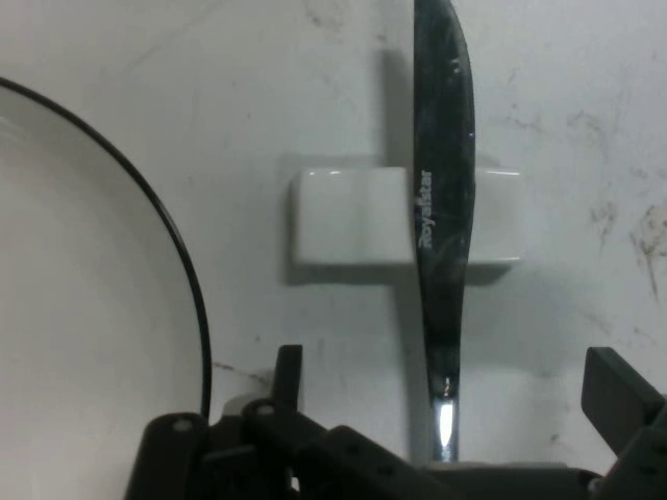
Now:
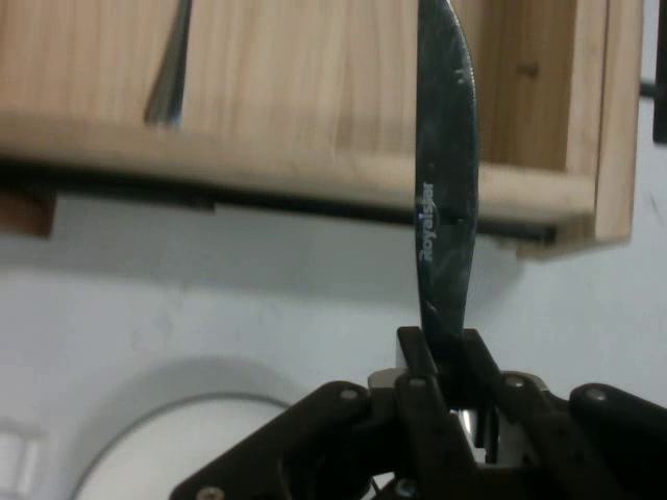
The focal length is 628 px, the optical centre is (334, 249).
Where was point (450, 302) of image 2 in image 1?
moved
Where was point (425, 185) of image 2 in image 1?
moved
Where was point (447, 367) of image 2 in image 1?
moved
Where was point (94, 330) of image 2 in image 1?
out of view
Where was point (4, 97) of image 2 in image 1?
out of view
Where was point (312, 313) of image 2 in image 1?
out of view
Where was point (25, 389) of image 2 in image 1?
out of view
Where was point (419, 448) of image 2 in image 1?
on the gripper
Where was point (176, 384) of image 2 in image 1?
out of view
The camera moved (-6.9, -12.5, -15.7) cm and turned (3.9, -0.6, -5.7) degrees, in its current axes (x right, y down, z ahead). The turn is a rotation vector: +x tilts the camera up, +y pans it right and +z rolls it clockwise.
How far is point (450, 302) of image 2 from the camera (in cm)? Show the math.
Same point in image 1: it moved, so can't triangulate
Depth by eye ~ 17.3 cm
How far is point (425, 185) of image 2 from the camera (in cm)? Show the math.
Same point in image 1: it moved, so can't triangulate
Depth by eye ~ 17.3 cm
